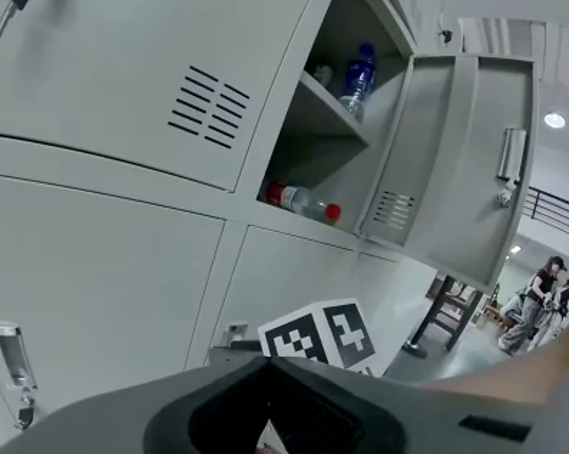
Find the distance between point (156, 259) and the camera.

196 millimeters

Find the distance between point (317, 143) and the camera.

559 millimeters

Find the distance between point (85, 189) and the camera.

138 millimeters

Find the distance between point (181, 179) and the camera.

191 millimeters

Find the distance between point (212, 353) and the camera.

247 millimeters

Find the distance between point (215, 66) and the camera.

176 millimeters

